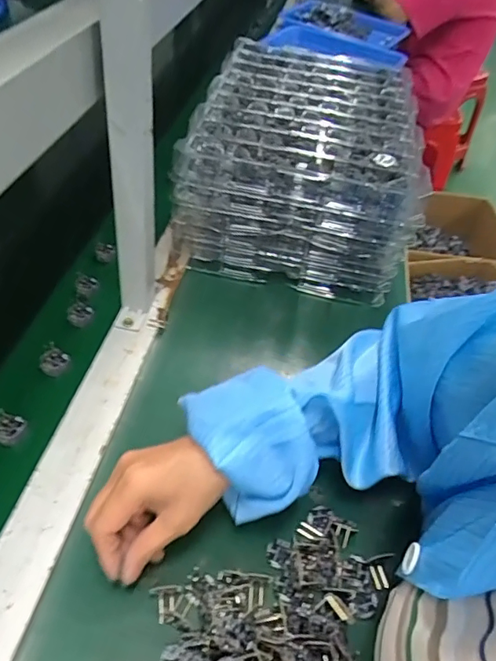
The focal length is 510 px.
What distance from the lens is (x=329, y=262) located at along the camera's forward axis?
2.039 feet

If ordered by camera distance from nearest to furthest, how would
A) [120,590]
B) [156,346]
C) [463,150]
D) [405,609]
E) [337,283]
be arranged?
[405,609] < [120,590] < [156,346] < [337,283] < [463,150]

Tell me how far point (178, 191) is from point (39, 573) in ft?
1.366

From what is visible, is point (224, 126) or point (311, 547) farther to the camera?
point (224, 126)

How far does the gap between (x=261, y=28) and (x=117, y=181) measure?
1223 mm

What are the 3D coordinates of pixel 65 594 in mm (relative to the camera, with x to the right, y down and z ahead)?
(-137, 199, 381)

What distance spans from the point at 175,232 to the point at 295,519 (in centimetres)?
37.7

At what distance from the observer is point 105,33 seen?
38.5cm

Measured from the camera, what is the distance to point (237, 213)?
1.919ft

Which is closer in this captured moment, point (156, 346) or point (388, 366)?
point (388, 366)

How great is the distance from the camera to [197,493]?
37.1cm

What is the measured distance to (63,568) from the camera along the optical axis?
1.292 ft

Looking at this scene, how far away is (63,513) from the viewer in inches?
16.88

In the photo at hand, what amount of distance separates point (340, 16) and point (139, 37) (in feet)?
4.056

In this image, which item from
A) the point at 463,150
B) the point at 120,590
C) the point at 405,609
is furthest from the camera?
the point at 463,150

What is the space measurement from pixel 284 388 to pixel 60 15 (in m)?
0.333

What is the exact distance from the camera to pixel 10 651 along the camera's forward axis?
0.356 meters

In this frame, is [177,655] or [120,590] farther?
[120,590]

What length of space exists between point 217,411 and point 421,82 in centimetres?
174.6

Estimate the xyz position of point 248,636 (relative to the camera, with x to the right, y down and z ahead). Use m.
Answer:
(0.000, 0.217, 0.360)

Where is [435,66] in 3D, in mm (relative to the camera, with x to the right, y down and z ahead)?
(641, -901, 1727)

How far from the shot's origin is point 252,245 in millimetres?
623

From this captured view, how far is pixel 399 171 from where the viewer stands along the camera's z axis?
1.845 ft
